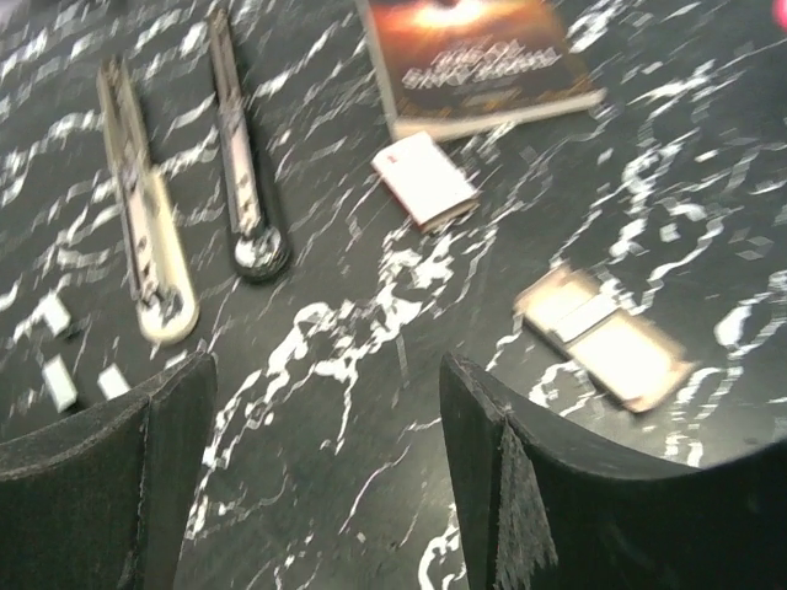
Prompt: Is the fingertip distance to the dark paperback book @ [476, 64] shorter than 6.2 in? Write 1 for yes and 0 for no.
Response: 0

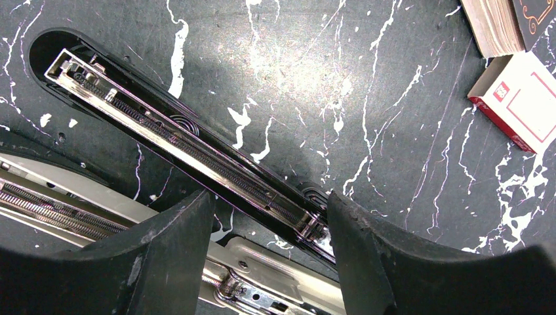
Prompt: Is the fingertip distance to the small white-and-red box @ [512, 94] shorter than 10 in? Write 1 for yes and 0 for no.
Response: 1

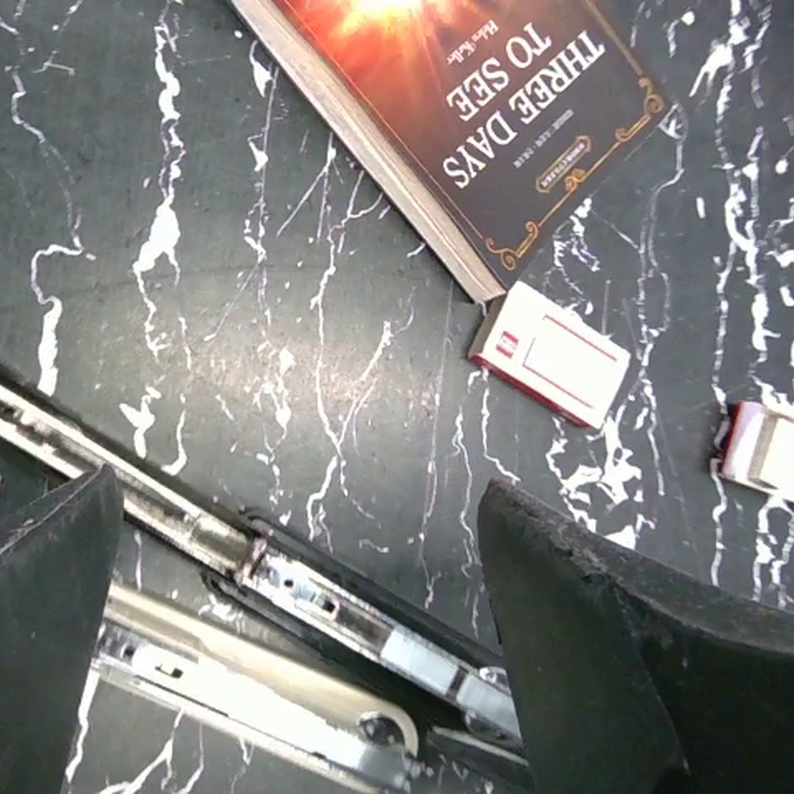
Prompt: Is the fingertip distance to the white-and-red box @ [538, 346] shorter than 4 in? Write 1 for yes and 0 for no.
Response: 0

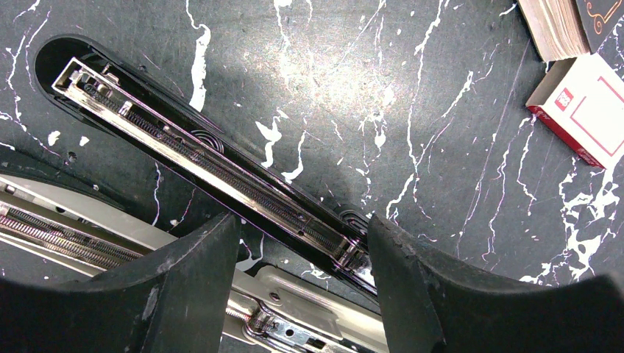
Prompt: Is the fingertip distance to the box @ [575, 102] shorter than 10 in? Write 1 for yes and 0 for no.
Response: 1

